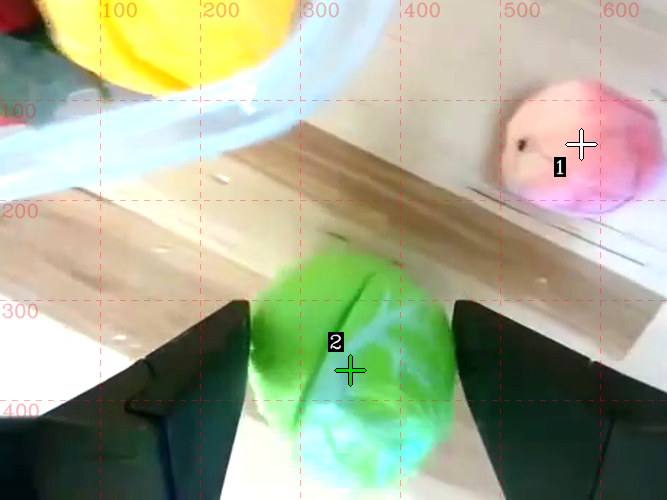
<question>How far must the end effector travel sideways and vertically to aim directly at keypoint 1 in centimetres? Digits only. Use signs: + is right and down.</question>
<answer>4.3, -4.2</answer>
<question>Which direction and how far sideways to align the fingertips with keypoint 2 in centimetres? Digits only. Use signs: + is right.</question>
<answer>-0.4</answer>
